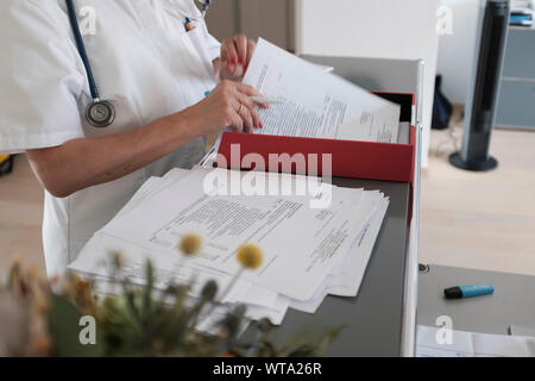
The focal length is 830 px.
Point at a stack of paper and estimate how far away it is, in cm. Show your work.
Position in the image: (234, 218)
Endpoints: (94, 235), (375, 239)
Apparent size = √((375 - 94)² + (239 - 235)²) = 281 px
Real size ≈ 34.0 cm
Distance = focal length · real size / apparent size = 830 · 34.0 / 281 = 100.4 cm
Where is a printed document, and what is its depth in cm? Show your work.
Position in the image: (316, 100)
Endpoints: (247, 72), (397, 135)
Apparent size = √((397 - 247)² + (135 - 72)²) = 163 px
Real size ≈ 24.3 cm
Distance = focal length · real size / apparent size = 830 · 24.3 / 163 = 123.7 cm
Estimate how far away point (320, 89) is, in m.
1.25
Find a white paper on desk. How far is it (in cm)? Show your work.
Position in the image: (246, 226)
Endpoints: (108, 224), (348, 245)
Apparent size = √((348 - 108)² + (245 - 224)²) = 241 px
Real size ≈ 29.4 cm
Distance = focal length · real size / apparent size = 830 · 29.4 / 241 = 101.3 cm
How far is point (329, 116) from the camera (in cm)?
122.1
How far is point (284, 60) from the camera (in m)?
1.27
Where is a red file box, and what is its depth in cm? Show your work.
Position in the image: (340, 150)
Endpoints: (219, 150), (414, 150)
Apparent size = 414 - 219 = 195 px
Real size ≈ 26.8 cm
Distance = focal length · real size / apparent size = 830 · 26.8 / 195 = 114.1 cm
